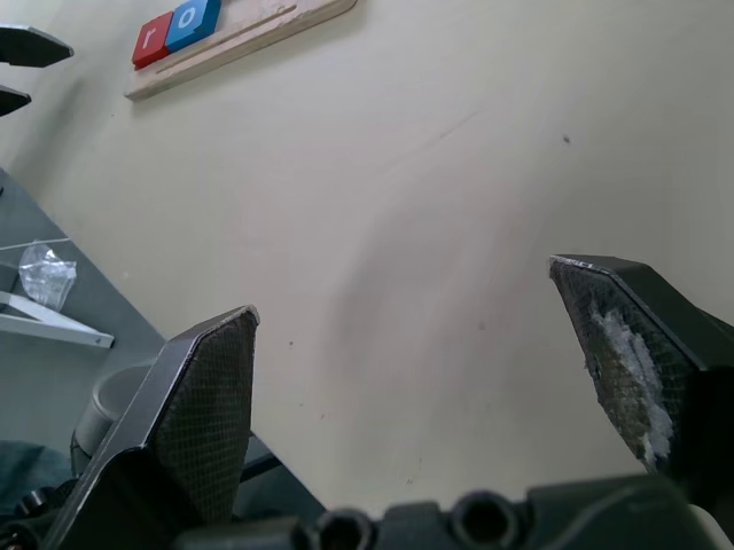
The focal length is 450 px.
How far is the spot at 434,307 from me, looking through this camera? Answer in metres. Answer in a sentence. Judging by eye, the spot at 434,307 is 0.145 meters from the camera.
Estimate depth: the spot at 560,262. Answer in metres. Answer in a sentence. Seen from the camera, the spot at 560,262 lies at a depth of 0.098 meters.
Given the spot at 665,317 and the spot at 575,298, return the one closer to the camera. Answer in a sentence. Between the spot at 665,317 and the spot at 575,298, the one that comes first in depth is the spot at 665,317.
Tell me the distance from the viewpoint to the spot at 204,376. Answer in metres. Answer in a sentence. The camera sees the spot at 204,376 at a depth of 0.074 meters.
